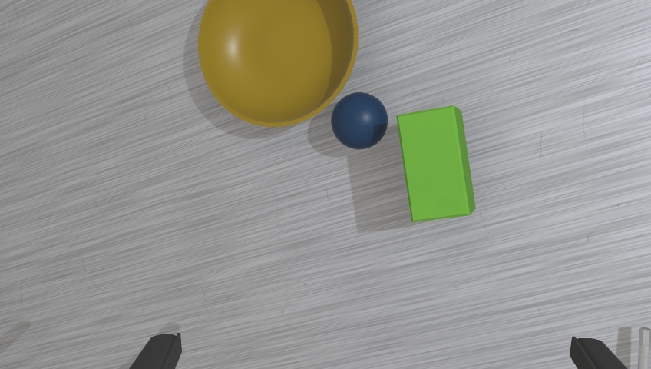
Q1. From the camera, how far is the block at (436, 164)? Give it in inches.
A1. roughly 15.3 in

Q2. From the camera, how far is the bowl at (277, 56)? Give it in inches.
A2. roughly 18.6 in

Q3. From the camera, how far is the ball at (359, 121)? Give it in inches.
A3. roughly 16.5 in

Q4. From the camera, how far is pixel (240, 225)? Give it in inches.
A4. roughly 19.4 in

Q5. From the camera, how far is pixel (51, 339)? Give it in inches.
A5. roughly 21.7 in

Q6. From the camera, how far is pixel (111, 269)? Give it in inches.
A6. roughly 20.8 in

